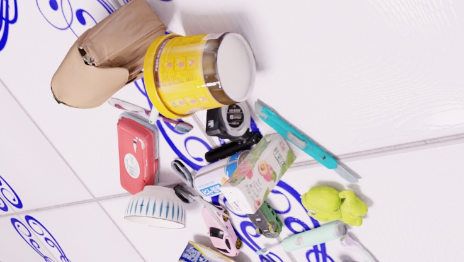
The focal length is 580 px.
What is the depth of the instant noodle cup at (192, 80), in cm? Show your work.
Edge pixels: (142, 75), (255, 75)
Physical size parallel to the image plane ≈ 15.3 cm
Apparent size = 255 - 142 = 113 px
Distance = focal length · physical size / apparent size = 580 · 15.3 / 113 = 78.5 cm
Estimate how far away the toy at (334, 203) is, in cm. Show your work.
Edge pixels: (301, 201), (367, 209)
Physical size parallel to the image plane ≈ 10.1 cm
Apparent size = √((367 - 301)² + (209 - 201)²) = 66 px
Distance = focal length · physical size / apparent size = 580 · 10.1 / 66 = 88.8 cm
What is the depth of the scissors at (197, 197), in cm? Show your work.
Edge pixels: (174, 160), (232, 239)
Physical size parallel to the image plane ≈ 17.8 cm
Apparent size = √((232 - 174)² + (239 - 160)²) = 98 px
Distance = focal length · physical size / apparent size = 580 · 17.8 / 98 = 105.3 cm
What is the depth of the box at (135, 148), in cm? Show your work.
Edge pixels: (133, 113), (135, 194)
Physical size parallel to the image plane ≈ 15.4 cm
Apparent size = √((135 - 133)² + (194 - 113)²) = 81 px
Distance = focal length · physical size / apparent size = 580 · 15.4 / 81 = 110.3 cm
